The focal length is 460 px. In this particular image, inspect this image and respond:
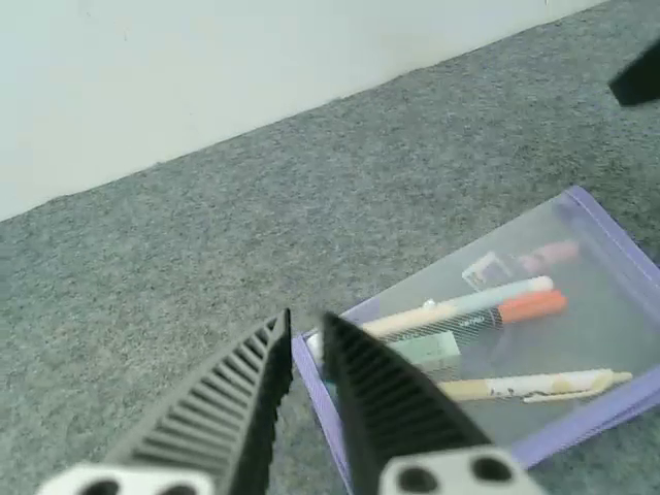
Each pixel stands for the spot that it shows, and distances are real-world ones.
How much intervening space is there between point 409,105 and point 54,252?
387 mm

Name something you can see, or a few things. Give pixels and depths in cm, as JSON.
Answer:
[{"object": "pouch", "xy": [598, 331], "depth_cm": 29.2}]

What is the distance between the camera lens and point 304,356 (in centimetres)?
28.1

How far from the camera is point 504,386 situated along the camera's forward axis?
0.275 meters

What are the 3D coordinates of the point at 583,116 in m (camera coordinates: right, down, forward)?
(0.248, -0.128, 0.455)

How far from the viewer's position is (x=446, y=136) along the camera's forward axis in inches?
18.32

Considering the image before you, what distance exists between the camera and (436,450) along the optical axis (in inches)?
3.22

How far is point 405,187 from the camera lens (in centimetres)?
41.9

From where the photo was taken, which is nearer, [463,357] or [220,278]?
[463,357]

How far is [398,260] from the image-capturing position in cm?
35.8

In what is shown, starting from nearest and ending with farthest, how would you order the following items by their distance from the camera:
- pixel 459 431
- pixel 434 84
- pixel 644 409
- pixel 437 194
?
1. pixel 459 431
2. pixel 644 409
3. pixel 437 194
4. pixel 434 84

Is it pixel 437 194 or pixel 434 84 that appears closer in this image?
pixel 437 194

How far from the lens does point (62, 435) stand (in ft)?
0.966

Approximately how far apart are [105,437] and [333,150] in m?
0.322

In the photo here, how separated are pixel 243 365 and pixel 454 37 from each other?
56.8 centimetres

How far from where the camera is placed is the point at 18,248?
43.8 centimetres

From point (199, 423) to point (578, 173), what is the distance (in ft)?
1.320

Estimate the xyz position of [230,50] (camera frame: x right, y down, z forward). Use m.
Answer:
(-0.098, -0.199, 0.469)
